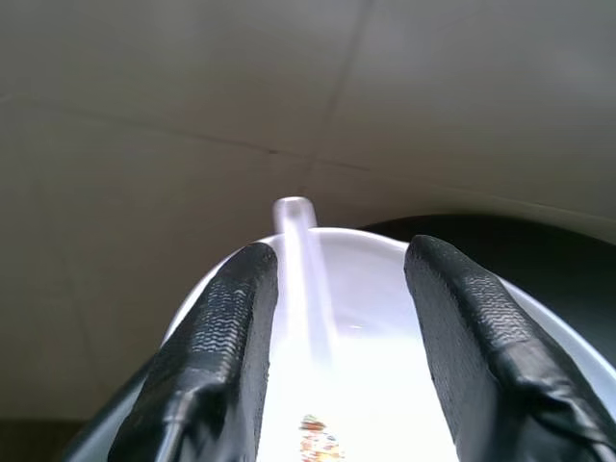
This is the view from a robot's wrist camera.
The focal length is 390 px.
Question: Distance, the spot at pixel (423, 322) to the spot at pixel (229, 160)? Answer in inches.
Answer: 8.2 in

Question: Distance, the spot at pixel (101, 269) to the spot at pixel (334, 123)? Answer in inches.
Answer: 9.8 in

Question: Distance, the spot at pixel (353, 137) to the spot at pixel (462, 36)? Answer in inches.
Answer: 3.4 in

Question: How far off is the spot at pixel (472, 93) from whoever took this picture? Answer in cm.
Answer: 24.6 cm

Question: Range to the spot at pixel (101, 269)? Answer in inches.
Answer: 13.9 in

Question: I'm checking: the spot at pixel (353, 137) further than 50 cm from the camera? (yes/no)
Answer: no

